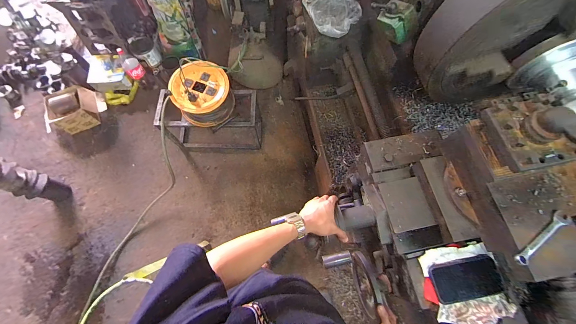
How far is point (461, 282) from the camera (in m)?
0.626
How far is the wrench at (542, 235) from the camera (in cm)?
53.0
